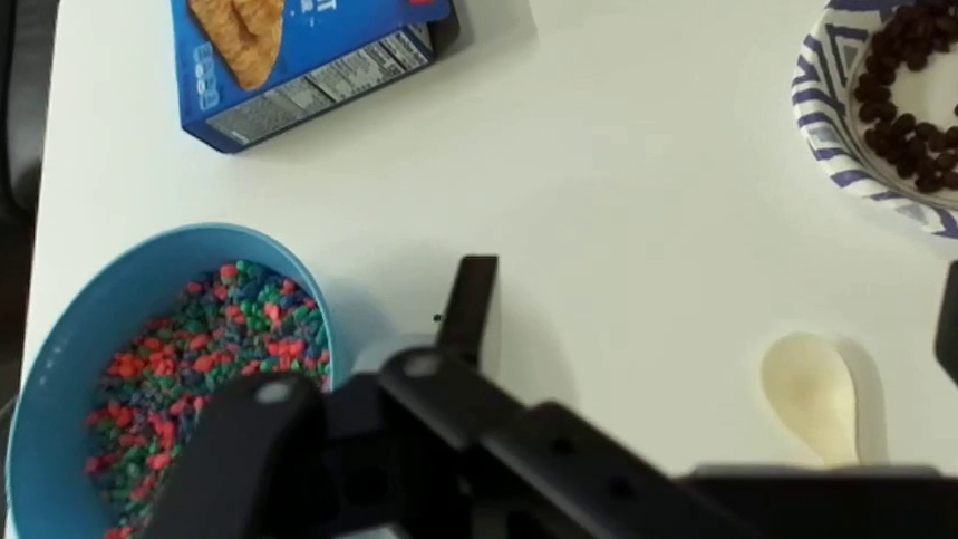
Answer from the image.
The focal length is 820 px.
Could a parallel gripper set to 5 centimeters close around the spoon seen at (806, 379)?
Yes.
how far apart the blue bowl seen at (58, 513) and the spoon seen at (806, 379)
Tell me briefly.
Somewhere around 34.6 centimeters.
